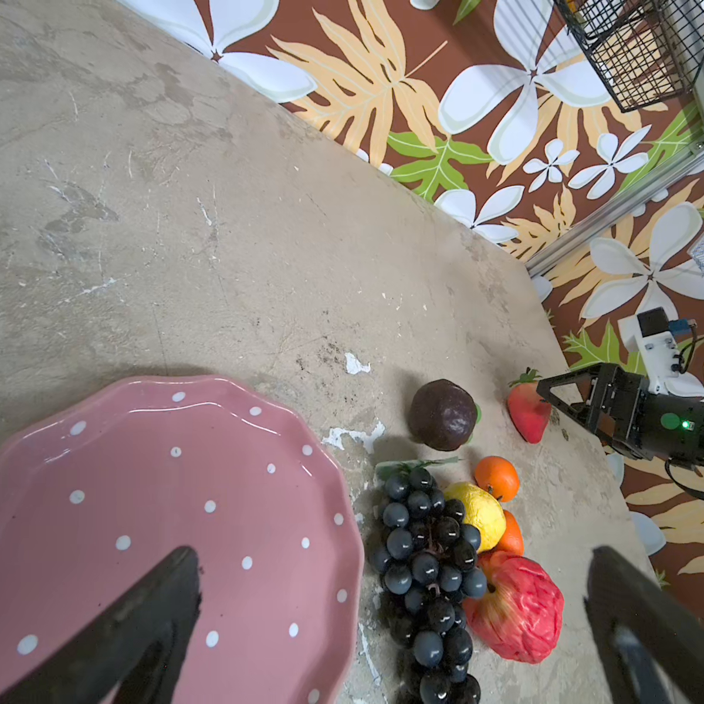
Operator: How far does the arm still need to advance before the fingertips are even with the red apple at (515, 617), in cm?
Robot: ~10.7 cm
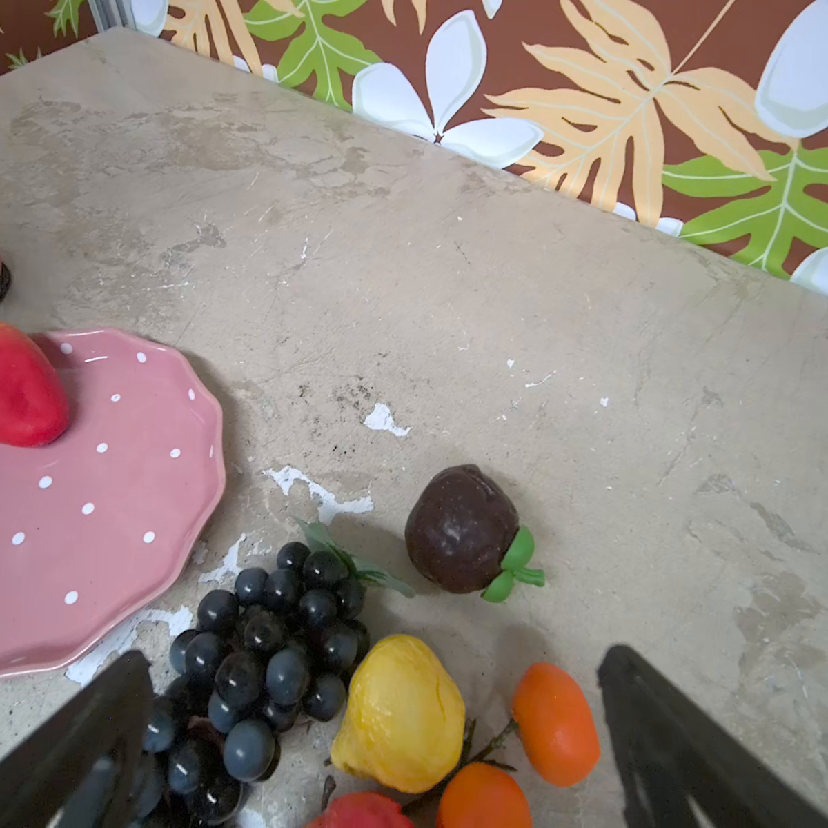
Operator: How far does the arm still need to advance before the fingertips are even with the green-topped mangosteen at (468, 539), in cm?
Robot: ~11.1 cm
